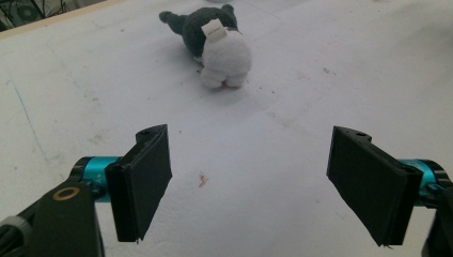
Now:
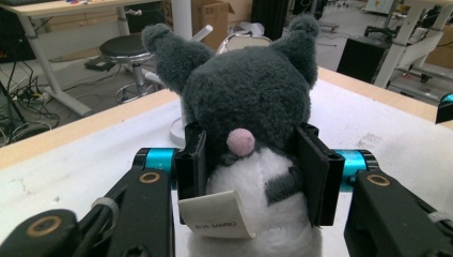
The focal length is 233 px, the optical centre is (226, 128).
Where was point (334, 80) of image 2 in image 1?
out of view
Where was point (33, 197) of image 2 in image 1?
[105, 29]
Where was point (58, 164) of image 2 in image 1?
[117, 13]
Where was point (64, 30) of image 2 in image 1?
out of view
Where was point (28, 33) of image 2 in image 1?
out of view
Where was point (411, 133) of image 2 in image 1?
out of view
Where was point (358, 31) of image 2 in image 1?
out of view
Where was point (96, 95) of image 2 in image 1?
hidden
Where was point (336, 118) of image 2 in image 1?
out of view
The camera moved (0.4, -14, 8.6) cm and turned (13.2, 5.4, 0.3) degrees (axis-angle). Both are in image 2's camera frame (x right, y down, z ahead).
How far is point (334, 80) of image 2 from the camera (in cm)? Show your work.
In image 1: out of view, so can't triangulate
Depth ≈ 55.6 cm
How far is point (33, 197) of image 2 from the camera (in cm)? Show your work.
In image 1: (105, 29)
Lens distortion: small
Corrected for the turn = (105, 29) rotated by (-13.2, -5.4, -0.3) degrees = (85, 85)
Shift in y = 85 - 197 = -112 px
Pixels from centre = 85 - 128 = -43 px
Depth = (focal length × move down - pixels from centre × move ahead) / shift = (233 × (-14) - (-43) × 8.6) / (-112) = (-3262 - (-369.8)) / (-112) = -2892.2 / (-112) = 25.8 cm
